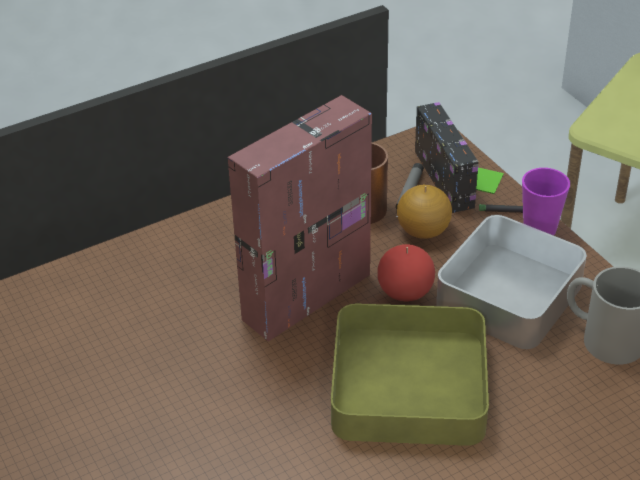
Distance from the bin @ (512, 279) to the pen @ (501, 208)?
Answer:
0.5 feet
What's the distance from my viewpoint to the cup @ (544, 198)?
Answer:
5.9 feet
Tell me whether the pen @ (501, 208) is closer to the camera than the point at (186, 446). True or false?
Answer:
False
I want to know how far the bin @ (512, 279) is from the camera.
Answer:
5.9 feet
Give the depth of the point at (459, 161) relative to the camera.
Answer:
6.1 feet
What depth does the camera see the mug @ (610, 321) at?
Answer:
5.3 feet
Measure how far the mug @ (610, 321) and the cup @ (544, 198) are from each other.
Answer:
0.8 feet
